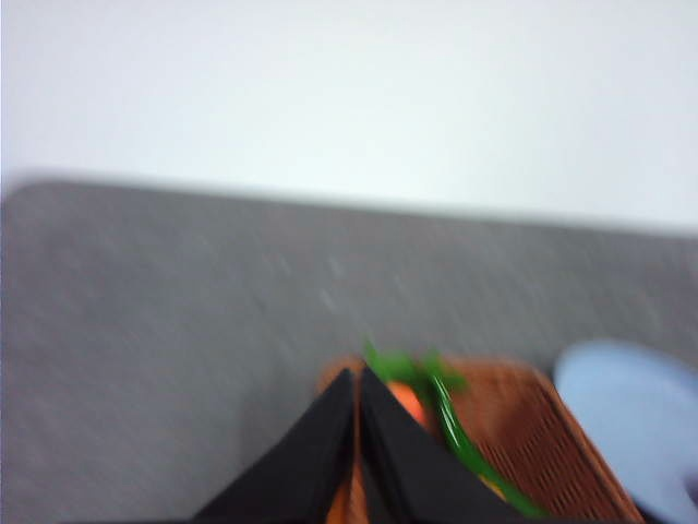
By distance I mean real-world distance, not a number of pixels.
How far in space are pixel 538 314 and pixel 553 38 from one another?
401 millimetres

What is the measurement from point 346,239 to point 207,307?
270mm

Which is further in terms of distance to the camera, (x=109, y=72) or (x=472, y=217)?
(x=472, y=217)

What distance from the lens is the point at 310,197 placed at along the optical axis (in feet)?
2.612

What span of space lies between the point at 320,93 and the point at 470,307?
1.227 feet

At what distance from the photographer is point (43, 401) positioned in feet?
1.350

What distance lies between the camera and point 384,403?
105 mm

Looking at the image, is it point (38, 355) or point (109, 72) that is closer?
point (38, 355)

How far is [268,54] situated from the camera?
27.12 inches

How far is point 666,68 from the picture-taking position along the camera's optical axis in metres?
0.762

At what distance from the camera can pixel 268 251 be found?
69.7 centimetres

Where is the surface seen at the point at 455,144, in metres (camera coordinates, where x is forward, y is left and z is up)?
(0.784, -0.146, 0.184)

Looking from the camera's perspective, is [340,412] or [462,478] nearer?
[462,478]

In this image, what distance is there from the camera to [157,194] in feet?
2.580

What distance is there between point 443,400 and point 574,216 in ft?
1.945

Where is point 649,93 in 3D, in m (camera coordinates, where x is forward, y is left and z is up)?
(0.781, -0.449, 0.263)

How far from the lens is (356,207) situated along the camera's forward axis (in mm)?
823

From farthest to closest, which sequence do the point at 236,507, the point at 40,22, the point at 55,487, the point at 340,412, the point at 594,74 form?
the point at 594,74 → the point at 40,22 → the point at 55,487 → the point at 340,412 → the point at 236,507

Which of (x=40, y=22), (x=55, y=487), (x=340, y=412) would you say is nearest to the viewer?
(x=340, y=412)

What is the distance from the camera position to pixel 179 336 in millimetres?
509

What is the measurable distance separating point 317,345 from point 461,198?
41.5 centimetres

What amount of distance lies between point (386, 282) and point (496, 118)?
1.058ft

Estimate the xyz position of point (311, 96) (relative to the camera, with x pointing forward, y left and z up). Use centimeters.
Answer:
(72.4, 7.5, 24.0)
